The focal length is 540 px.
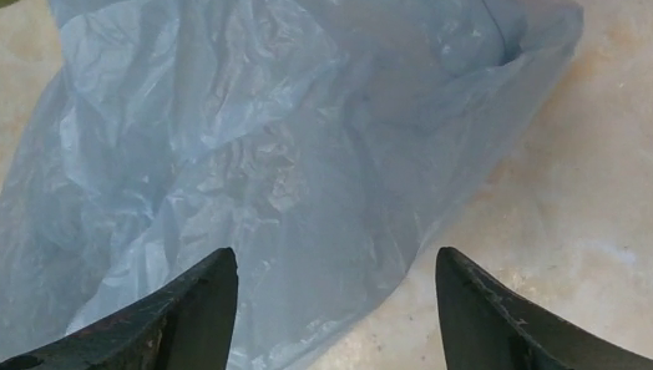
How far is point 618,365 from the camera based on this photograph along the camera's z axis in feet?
0.230

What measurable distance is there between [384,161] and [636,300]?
0.108 metres

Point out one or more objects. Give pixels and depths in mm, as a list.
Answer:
- bag [258, 91]: 239 mm

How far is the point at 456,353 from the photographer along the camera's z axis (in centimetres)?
12.0

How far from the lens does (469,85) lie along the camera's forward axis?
0.209m

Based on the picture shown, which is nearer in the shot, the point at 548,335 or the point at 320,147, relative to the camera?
the point at 548,335

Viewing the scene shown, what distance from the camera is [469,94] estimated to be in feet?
0.683

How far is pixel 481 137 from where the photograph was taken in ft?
0.680

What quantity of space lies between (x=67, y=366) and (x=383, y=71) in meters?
0.173

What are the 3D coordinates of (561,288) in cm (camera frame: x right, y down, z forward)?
(8.9, 3.9, 19.9)

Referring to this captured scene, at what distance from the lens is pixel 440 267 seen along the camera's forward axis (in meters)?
0.143

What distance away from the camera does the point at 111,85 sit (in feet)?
0.876

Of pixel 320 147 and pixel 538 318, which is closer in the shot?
pixel 538 318

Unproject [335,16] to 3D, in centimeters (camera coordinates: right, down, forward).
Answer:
(0.4, -7.0, 22.3)

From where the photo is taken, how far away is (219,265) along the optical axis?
0.127 meters

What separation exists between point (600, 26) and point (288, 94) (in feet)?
0.405

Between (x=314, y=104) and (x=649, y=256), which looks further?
(x=314, y=104)

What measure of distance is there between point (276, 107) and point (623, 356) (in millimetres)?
182
